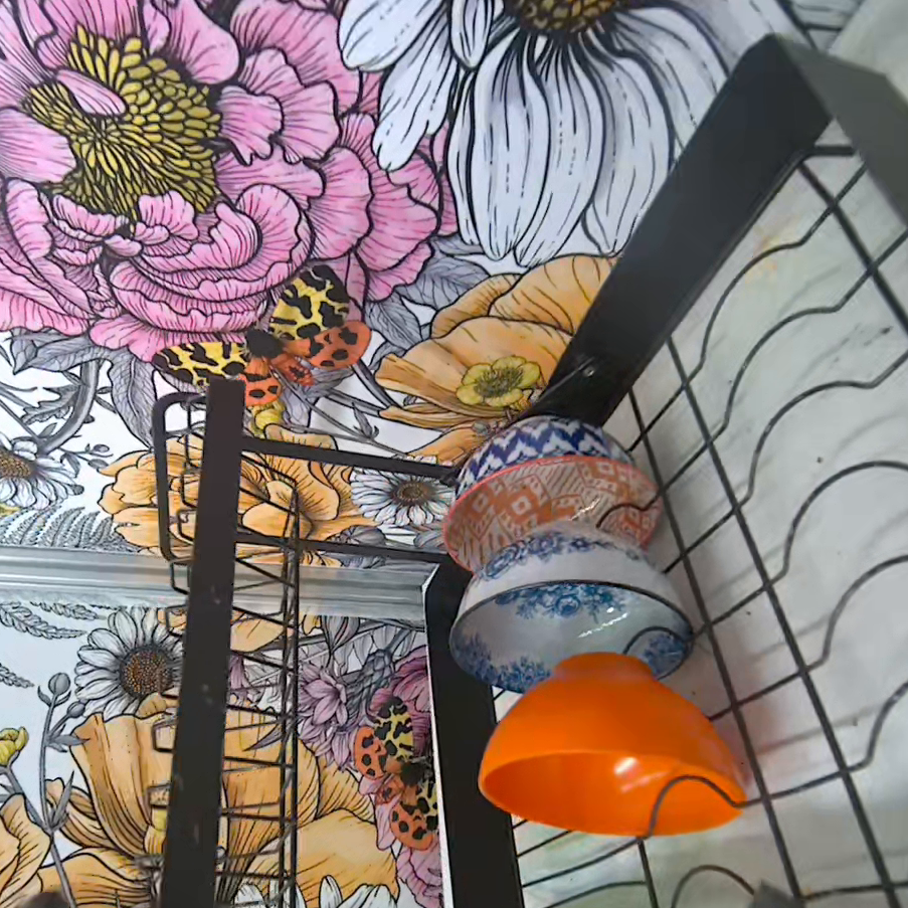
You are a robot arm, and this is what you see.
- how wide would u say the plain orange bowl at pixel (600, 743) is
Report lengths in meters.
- 0.097 meters
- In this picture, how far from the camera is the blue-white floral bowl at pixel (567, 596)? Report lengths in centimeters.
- 30.7 centimeters
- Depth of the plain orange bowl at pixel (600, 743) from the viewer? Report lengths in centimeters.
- 27.1 centimeters
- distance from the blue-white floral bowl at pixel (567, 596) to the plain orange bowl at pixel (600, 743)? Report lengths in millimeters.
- 63 millimeters
